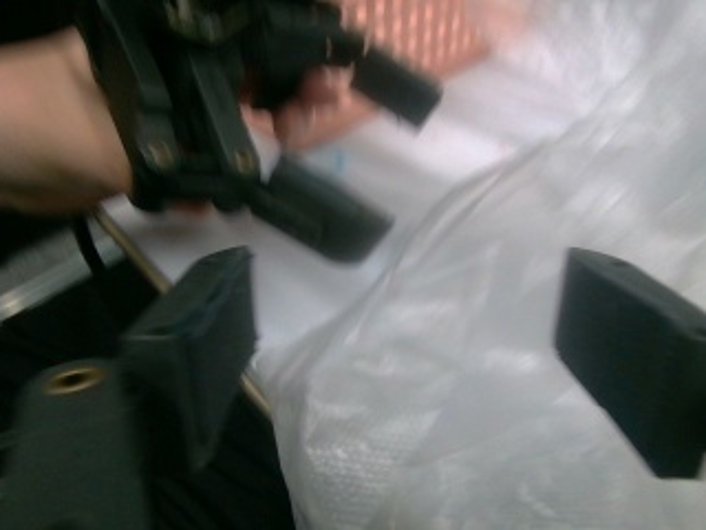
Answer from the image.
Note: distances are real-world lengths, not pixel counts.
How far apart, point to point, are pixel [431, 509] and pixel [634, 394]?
9.8 cm

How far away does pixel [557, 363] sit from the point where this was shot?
19.0 cm

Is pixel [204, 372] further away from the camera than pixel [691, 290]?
nope

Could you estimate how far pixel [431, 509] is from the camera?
15.6 cm

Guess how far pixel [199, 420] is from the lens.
7.1 cm

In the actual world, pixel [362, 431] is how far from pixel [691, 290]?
15.9 cm

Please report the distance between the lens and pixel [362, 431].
17.7 cm

